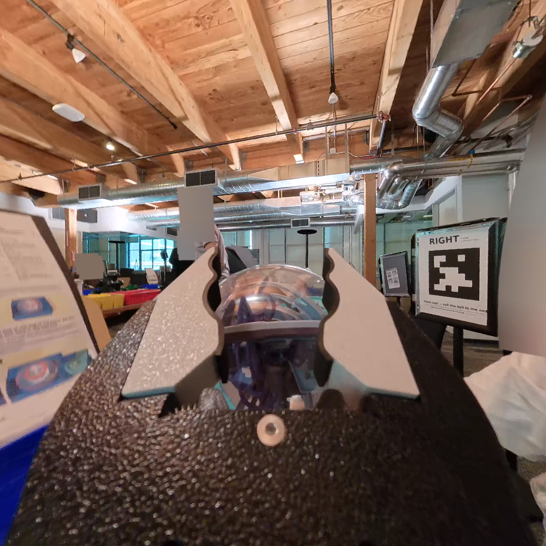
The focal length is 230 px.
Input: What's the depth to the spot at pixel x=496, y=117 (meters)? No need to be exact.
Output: 3.1 m
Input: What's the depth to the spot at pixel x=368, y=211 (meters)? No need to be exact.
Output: 4.0 m
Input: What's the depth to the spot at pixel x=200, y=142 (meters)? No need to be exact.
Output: 4.2 m
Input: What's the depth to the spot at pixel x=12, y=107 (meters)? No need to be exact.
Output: 3.2 m
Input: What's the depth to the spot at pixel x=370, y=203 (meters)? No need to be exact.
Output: 4.0 m
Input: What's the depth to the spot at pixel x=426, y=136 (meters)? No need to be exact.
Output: 3.4 m
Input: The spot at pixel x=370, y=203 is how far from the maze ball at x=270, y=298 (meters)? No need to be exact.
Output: 4.4 m
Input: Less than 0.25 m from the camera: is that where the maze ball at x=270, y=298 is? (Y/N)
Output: Y
